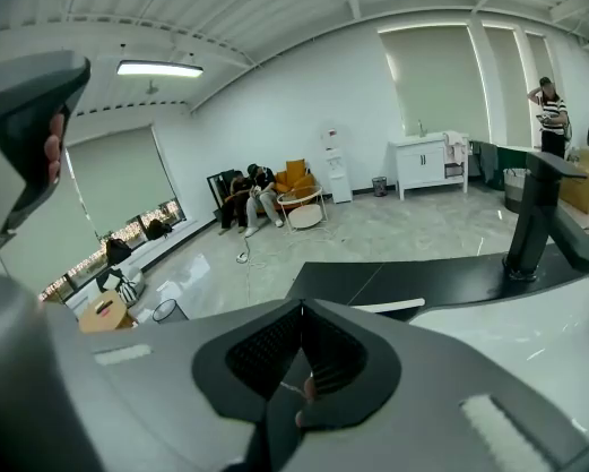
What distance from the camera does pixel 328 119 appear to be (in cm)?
208.2

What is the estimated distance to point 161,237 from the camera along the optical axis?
110.73 inches

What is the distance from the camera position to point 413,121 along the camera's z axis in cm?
179.5

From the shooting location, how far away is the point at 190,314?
4.623 feet

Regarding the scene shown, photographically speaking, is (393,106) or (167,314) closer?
(167,314)

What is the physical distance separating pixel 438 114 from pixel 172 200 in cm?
498.5

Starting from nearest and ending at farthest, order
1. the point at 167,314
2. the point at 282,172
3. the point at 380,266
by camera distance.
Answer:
1. the point at 380,266
2. the point at 167,314
3. the point at 282,172

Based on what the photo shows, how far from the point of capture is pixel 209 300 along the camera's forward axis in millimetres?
1521

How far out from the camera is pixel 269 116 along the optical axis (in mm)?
2543

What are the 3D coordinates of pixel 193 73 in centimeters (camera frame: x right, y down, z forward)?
(-138.8, -210.1, 146.3)

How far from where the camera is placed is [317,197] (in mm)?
2838

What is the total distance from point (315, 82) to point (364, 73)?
75.2 centimetres

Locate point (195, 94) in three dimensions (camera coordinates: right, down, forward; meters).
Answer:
(-2.156, -2.888, 2.562)

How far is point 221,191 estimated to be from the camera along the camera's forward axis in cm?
333.4

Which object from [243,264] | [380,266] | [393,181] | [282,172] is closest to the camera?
[380,266]

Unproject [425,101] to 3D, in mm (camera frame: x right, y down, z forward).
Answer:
(1867, -1861, 1559)

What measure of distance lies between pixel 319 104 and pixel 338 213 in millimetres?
1741

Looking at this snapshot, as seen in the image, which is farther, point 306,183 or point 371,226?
point 306,183

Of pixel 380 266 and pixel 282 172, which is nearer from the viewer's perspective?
pixel 380 266

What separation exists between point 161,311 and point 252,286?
0.826 m

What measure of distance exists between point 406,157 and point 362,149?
0.768 m

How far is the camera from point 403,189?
6.441 feet

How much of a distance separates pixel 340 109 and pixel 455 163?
5.850 ft
